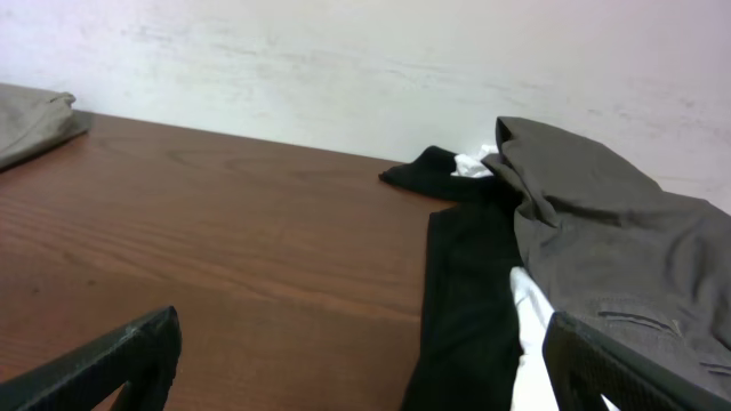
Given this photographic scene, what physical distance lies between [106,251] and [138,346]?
13.18 inches

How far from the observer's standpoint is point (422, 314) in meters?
0.331

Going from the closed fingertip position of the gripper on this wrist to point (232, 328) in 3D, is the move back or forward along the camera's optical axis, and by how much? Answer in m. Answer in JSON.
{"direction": "forward", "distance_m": 0.197}

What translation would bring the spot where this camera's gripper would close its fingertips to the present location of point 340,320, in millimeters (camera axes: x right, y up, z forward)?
(-18, -64, 218)

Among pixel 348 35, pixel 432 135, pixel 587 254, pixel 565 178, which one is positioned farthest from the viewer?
pixel 432 135

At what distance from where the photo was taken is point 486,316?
1.045ft

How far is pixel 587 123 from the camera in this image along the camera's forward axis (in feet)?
1.785

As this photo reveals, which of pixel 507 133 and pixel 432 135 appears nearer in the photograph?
pixel 507 133

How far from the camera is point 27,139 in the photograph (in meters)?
0.479

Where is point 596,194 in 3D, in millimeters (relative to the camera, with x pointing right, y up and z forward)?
(265, 10, 415)

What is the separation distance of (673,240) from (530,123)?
20.1 cm

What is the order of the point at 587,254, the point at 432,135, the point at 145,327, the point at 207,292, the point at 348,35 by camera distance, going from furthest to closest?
the point at 432,135 > the point at 348,35 > the point at 587,254 > the point at 207,292 > the point at 145,327

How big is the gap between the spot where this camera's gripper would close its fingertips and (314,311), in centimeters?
23.5

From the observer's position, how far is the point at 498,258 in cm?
38.3

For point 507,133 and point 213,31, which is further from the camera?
point 213,31

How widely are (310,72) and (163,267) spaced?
0.355m

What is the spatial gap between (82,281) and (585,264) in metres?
0.461

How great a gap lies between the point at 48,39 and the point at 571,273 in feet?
2.674

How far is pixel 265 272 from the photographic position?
0.352m

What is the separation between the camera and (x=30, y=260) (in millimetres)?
326

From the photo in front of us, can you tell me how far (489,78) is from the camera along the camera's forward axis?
530 millimetres

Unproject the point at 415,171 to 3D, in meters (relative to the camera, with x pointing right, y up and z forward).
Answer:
(0.080, 0.048, 0.558)

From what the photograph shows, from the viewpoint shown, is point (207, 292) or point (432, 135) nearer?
point (207, 292)

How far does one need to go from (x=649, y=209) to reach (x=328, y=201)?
1.213 feet

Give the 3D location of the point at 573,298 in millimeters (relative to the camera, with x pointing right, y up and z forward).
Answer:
(188, -84, 327)

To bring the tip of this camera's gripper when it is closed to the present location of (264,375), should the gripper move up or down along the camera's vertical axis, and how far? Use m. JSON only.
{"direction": "down", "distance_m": 0.087}

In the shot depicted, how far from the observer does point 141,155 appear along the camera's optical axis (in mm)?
524
